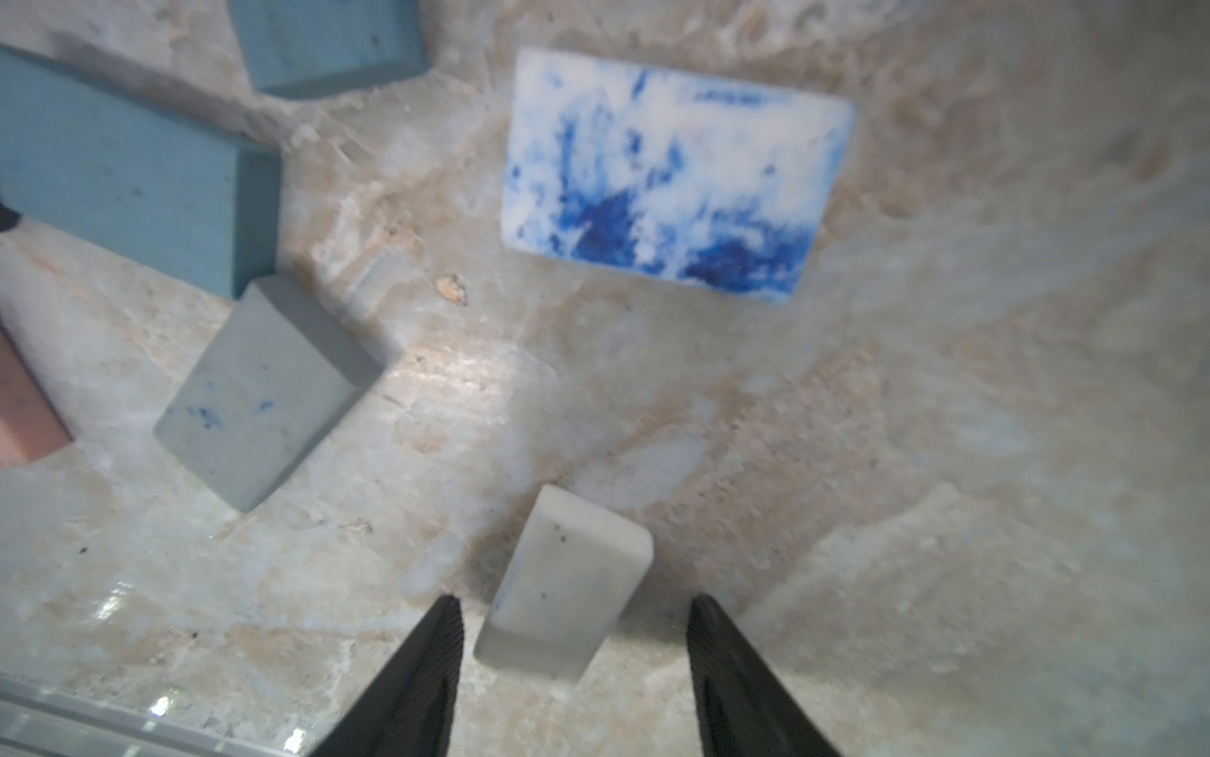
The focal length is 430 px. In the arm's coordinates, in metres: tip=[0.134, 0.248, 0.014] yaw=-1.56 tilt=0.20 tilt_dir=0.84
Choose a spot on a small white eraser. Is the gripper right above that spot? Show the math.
Small white eraser: at (563, 576)
Going straight down, the gripper lands at: (580, 621)
Offset right in the picture ≈ -0.003 m
Offset up in the picture ≈ 0.016 m
Picture right, in the arm's axes = (cos(yaw), sin(yaw)) = (cos(-1.56), sin(-1.56)) = (0.011, -1.000)
Picture up, in the arm's axes = (-sin(yaw), cos(yaw)) = (1.000, 0.011)
Move = offset right × picture right + offset up × picture up = -0.003 × (0.011, -1.000) + 0.016 × (1.000, 0.011) = (0.016, 0.003) m
Target = tip + move = (0.134, 0.248) + (0.016, 0.003) = (0.150, 0.251) m
Distance to move = √(0.016² + 0.003²) = 0.016 m
Lined up (within 0.02 m)? 0.016 < 0.02, so yes
